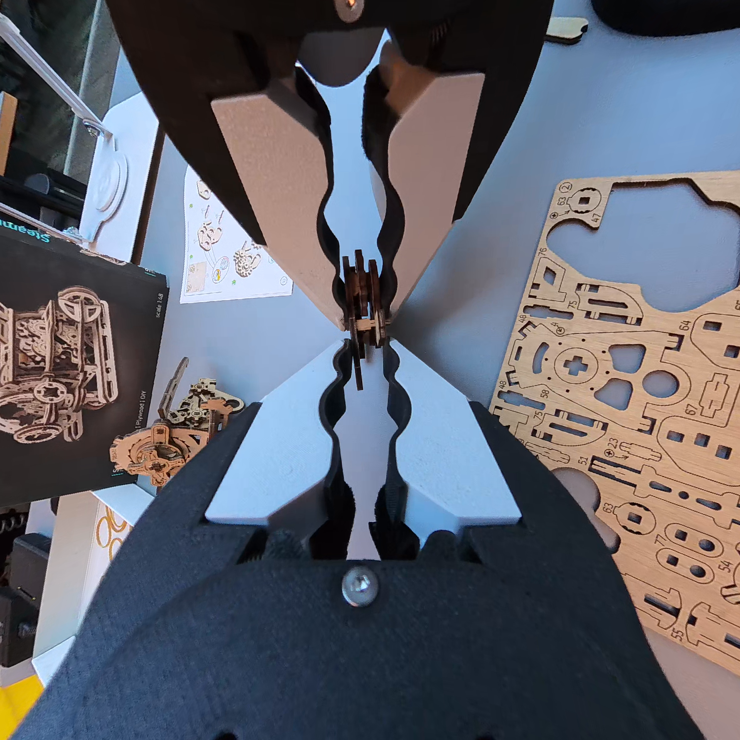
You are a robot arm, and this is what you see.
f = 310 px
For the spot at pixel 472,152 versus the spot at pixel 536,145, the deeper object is the spot at pixel 536,145.
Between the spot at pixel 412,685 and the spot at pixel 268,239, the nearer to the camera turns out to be the spot at pixel 412,685.
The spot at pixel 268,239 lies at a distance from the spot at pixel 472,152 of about 2.7 inches.
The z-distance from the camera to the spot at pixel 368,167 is 7.7 inches.
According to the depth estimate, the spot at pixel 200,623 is 1.8 inches from the camera.
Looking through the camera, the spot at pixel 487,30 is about 2.8 inches away.
